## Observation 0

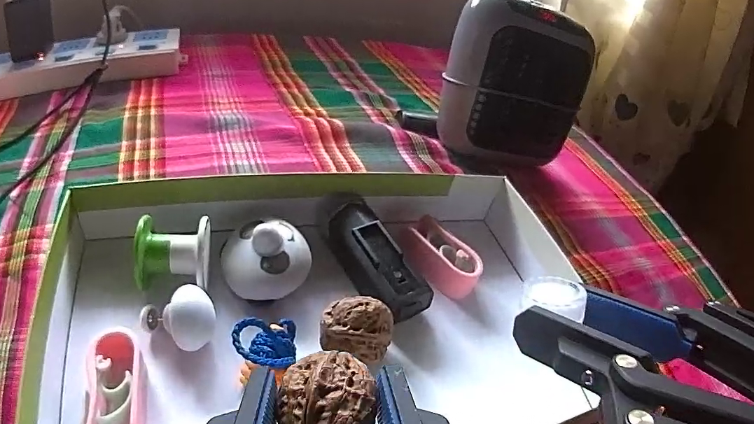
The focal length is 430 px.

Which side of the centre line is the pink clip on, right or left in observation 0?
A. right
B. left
B. left
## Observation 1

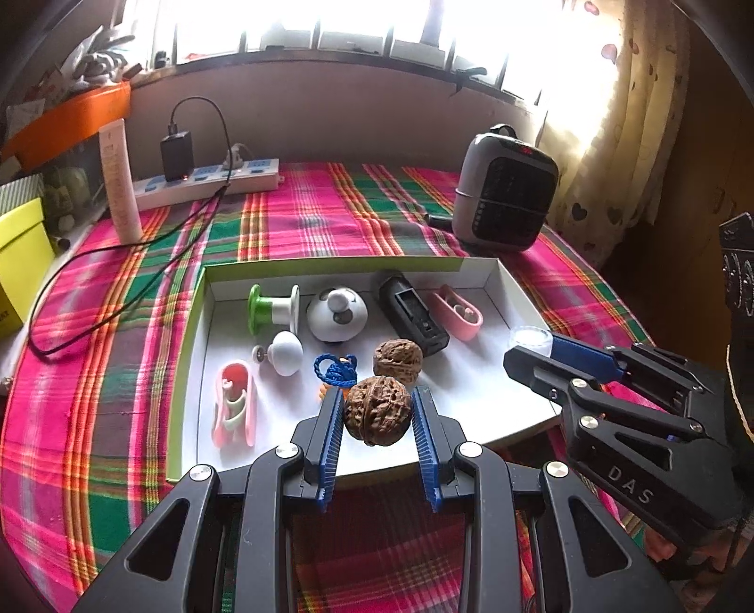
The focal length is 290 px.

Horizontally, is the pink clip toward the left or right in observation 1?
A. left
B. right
A. left
